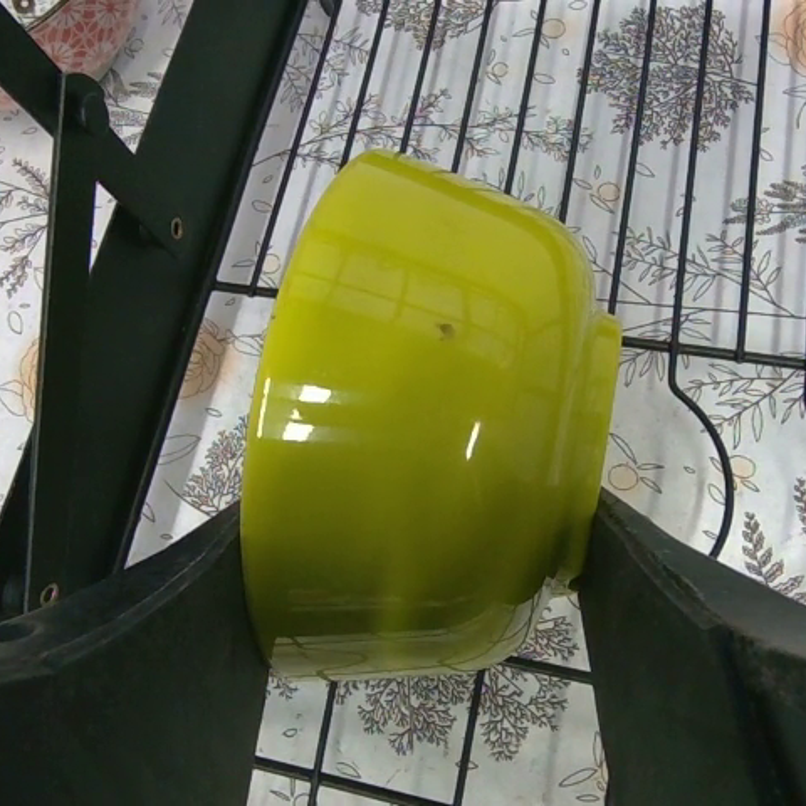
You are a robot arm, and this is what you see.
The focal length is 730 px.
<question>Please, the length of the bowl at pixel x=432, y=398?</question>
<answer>About 83 mm</answer>
